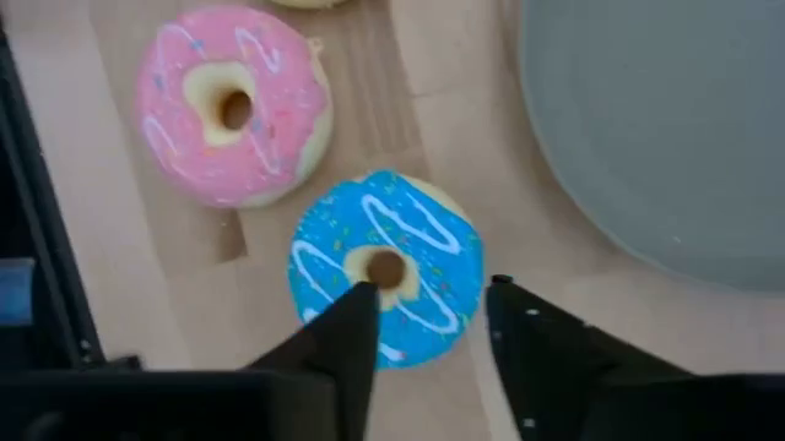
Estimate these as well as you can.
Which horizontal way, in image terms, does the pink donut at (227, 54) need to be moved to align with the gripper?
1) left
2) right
2
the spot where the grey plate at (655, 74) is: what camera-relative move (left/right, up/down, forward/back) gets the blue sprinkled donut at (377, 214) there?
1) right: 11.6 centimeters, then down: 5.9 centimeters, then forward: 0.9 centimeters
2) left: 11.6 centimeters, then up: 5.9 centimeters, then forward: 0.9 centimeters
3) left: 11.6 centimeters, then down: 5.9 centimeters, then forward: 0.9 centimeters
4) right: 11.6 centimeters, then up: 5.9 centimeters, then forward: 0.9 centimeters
4
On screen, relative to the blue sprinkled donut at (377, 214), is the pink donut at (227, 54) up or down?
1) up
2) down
1
